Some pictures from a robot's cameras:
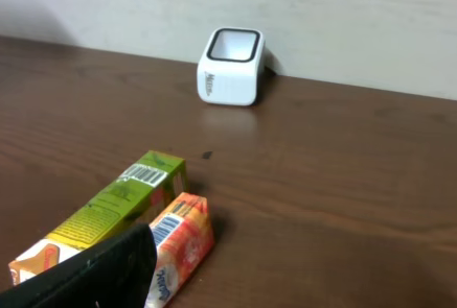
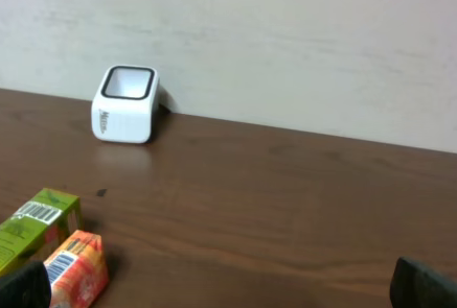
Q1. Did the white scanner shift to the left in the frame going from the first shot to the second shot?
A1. yes

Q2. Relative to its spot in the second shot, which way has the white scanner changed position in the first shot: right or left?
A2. right

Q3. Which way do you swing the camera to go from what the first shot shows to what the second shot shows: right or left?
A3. right

